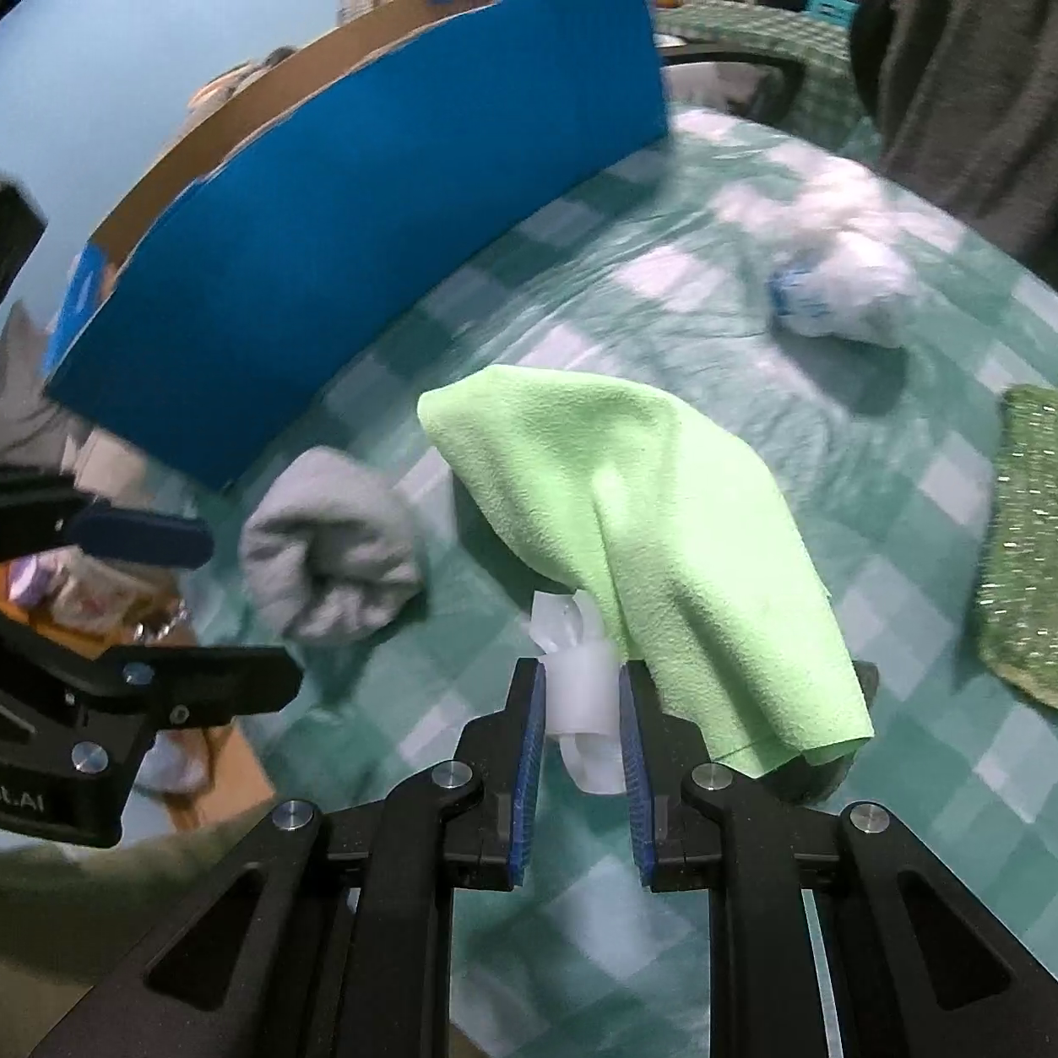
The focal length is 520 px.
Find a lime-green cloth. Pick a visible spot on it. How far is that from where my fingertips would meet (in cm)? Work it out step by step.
Where the fingertips would meet: pixel (584, 691), depth ≈ 12.9 cm
Lime-green cloth: pixel (604, 482), depth ≈ 11.6 cm
Forward = object depth - fingertip depth = 11.6 - 12.9 = -1.3 cm
Right of the fingertips ≈ 0.4 cm
Down from the fingertips ≈ -5.1 cm
Total distance = √(forward² + right² + down²) = √((-1.3)² + 0.4² + (-5.1)²) = 5.3 cm
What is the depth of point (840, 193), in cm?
13.2
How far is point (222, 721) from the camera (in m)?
0.09
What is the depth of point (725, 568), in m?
0.10
